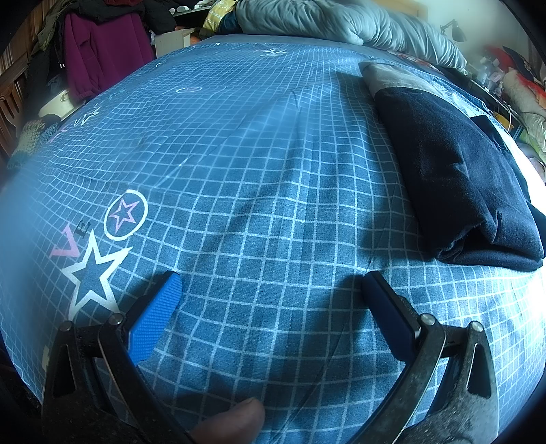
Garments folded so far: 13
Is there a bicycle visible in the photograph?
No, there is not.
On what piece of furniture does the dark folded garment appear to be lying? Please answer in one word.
Bed
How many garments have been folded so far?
13 garments
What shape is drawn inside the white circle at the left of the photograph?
A star
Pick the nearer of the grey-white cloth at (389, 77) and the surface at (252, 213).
The surface at (252, 213).
